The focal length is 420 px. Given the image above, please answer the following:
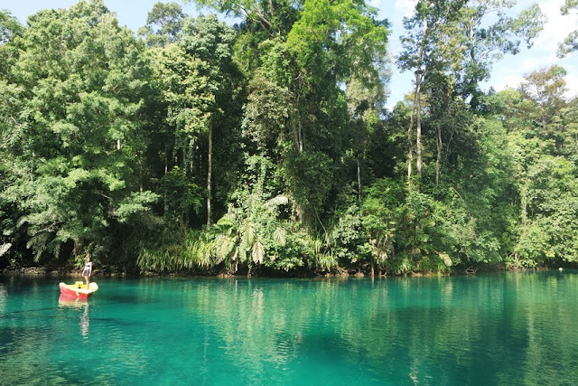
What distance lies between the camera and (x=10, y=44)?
73.3 ft

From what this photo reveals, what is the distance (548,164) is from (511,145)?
301cm

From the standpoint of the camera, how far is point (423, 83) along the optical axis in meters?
29.9

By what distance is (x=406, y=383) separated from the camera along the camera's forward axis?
24.1 feet

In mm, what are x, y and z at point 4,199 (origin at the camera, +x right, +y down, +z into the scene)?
(-14126, 313, 20844)

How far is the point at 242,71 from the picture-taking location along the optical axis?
2695 centimetres

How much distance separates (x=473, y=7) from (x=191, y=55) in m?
20.8

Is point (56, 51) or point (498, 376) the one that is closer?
point (498, 376)

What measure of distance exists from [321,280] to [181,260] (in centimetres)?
762

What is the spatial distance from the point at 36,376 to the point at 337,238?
59.4 feet

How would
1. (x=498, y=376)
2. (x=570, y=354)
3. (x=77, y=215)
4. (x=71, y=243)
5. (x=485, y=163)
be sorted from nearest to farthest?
1. (x=498, y=376)
2. (x=570, y=354)
3. (x=77, y=215)
4. (x=71, y=243)
5. (x=485, y=163)

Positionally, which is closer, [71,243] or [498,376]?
[498,376]

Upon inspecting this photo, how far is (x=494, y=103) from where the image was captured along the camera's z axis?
105 ft

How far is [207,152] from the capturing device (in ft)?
88.8

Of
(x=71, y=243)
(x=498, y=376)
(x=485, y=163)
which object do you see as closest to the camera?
(x=498, y=376)

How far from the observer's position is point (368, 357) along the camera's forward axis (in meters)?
8.88

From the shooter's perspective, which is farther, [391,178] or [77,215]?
[391,178]

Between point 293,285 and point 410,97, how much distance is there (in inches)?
773

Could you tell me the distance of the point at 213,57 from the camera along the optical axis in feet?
79.8

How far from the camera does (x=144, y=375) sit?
24.8 ft

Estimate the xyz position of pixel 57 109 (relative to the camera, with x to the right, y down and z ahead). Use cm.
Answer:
(-1114, -400, 2022)

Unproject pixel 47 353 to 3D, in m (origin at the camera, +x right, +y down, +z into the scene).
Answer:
(-5.03, 3.33, 8.75)

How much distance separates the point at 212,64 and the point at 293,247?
453 inches
